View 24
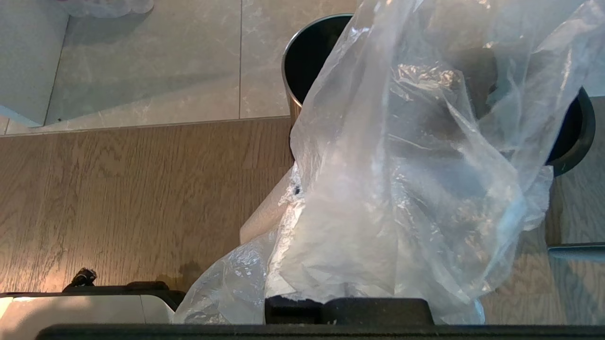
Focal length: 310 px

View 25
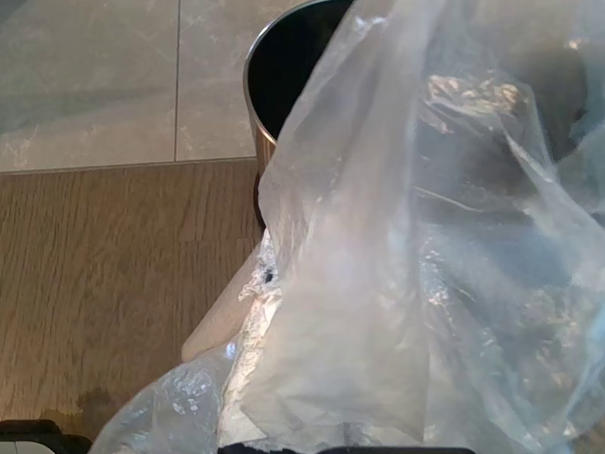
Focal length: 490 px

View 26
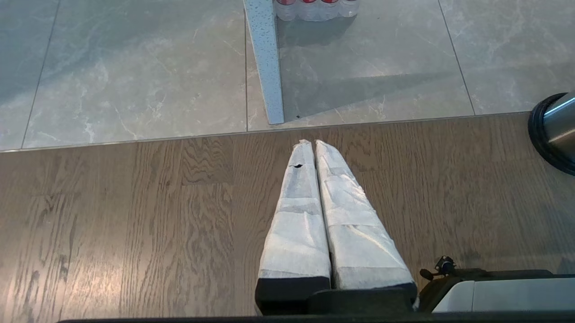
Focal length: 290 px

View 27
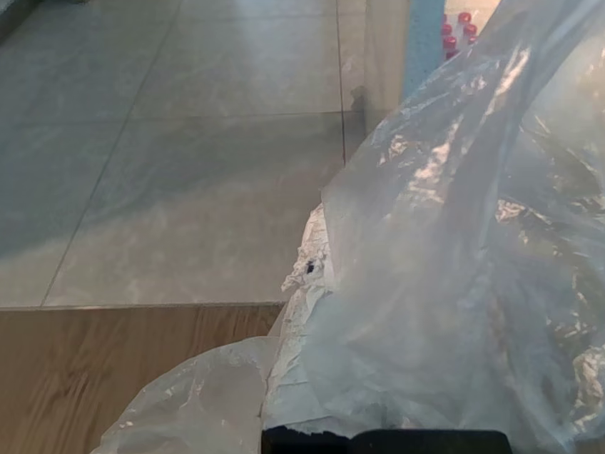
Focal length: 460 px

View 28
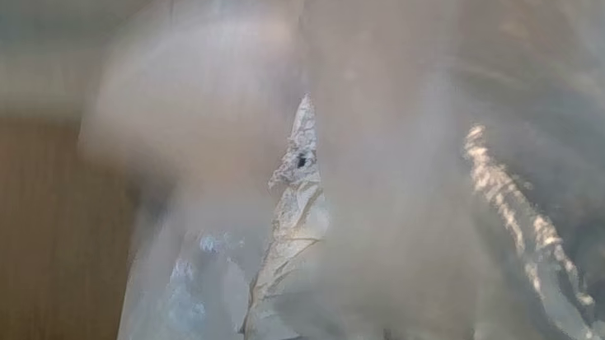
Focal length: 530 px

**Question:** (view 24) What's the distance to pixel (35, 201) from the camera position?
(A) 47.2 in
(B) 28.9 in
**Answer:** B

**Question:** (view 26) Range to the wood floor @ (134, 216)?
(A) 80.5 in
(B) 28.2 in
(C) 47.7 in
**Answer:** B

